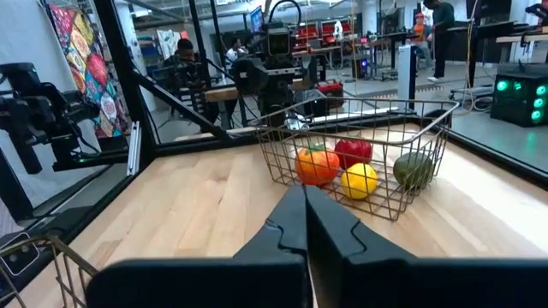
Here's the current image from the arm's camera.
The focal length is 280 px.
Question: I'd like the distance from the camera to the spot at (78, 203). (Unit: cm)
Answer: Its depth is about 300.9 cm.

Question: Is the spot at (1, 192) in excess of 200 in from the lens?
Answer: No.

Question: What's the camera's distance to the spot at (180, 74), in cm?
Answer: It's roughly 258.5 cm from the lens.

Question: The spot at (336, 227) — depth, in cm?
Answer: It's roughly 7.2 cm from the lens.

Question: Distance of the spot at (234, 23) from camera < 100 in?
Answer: No.

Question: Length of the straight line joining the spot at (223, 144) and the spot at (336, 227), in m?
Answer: Best guess: 0.768 m.

